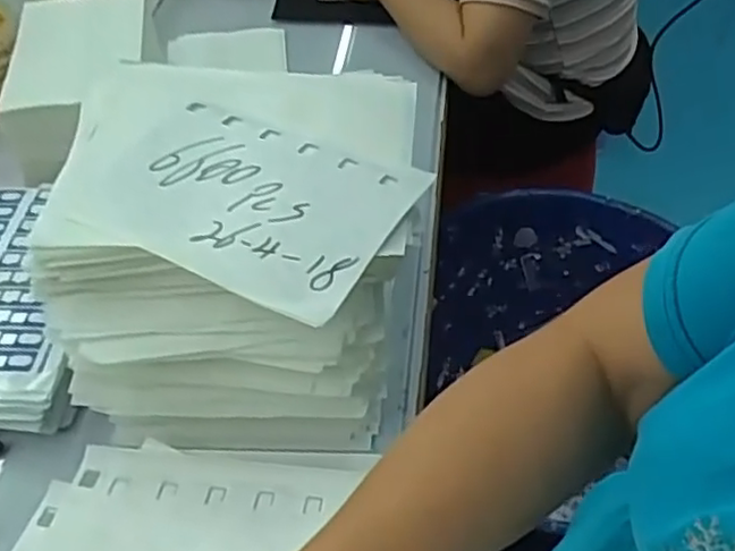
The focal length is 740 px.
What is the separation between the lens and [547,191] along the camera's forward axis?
1.086m

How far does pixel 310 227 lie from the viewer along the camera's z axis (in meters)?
0.551

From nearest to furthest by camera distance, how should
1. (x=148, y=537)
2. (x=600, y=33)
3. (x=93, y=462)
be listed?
(x=148, y=537) < (x=93, y=462) < (x=600, y=33)

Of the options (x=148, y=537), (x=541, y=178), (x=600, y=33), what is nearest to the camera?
(x=148, y=537)

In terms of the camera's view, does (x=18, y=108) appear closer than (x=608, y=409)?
No

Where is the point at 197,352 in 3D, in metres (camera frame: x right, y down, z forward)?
(-0.125, 0.057, 0.568)

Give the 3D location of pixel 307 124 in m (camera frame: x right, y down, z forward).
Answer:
(-0.049, -0.127, 0.625)

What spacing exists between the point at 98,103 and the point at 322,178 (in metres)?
0.222

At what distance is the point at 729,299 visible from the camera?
274mm

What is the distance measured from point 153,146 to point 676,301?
0.459 metres

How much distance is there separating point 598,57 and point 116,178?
808 mm

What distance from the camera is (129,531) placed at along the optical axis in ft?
1.820

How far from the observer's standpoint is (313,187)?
577 millimetres

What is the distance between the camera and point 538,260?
117.6cm

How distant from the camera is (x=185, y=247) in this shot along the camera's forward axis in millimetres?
540

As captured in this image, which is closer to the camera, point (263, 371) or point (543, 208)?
point (263, 371)

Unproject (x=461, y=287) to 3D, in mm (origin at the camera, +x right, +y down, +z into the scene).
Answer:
(154, 19, 1198)

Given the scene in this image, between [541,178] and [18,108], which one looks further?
[541,178]

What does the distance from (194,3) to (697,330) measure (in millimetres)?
1068

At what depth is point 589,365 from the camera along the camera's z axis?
1.059 ft

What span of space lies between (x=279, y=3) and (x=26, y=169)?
523 mm

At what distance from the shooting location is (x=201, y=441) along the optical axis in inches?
25.44

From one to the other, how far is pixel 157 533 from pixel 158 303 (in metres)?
0.165
